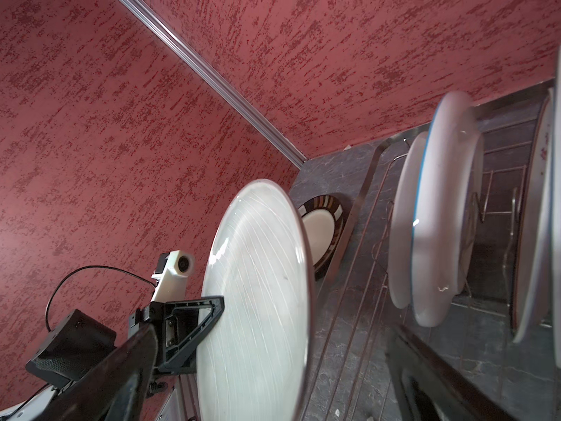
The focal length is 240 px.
Operator: Point (x=269, y=72): less than 400 millimeters from camera? Format: JSON
Robot: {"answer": false}
Operator: What is the depth value of point (x=270, y=299) (millimetres)? Format: JSON
Robot: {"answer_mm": 187}
Operator: distance camera point (x=247, y=201)
Report lengths in millimetres. Format: JSON
Robot: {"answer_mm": 241}
Operator: whats closer to the camera point (x=228, y=267) or point (x=181, y=91)
Format: JSON
Robot: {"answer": "point (x=228, y=267)"}
Operator: What's the as-the-crow-flies distance from point (x=427, y=15) to point (x=232, y=164) (millimetres)? Format: JSON
Robot: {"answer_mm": 586}
Operator: Tell me how far it is between point (x=228, y=267) and point (x=270, y=299). Report lengths in millimetres. Format: JSON
Robot: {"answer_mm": 96}
